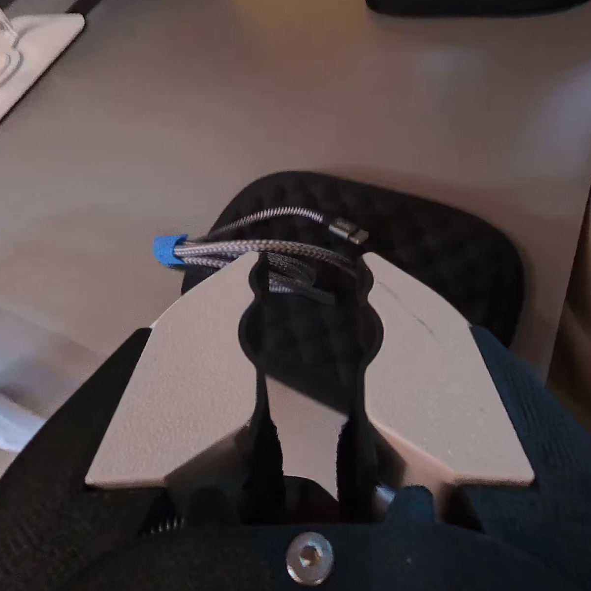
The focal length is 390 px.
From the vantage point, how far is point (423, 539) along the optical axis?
0.167 ft

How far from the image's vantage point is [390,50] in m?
0.30

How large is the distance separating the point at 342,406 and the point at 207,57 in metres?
0.35

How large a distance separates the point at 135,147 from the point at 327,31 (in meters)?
0.20

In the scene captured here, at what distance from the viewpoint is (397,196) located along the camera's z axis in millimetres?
218

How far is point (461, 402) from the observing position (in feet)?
0.24

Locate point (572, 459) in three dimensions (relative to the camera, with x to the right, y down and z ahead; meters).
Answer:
(0.046, 0.027, 0.063)

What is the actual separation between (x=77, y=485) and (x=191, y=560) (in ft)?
0.08

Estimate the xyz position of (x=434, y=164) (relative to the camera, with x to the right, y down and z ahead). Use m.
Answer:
(0.089, -0.083, 0.244)

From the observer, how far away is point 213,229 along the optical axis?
250mm

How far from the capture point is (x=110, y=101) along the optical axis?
389 mm

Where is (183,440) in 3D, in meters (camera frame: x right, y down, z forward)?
(-0.019, 0.025, 0.070)

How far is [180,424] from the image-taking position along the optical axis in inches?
2.85

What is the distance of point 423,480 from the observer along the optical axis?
6.4 cm

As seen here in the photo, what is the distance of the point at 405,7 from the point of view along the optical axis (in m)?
0.31
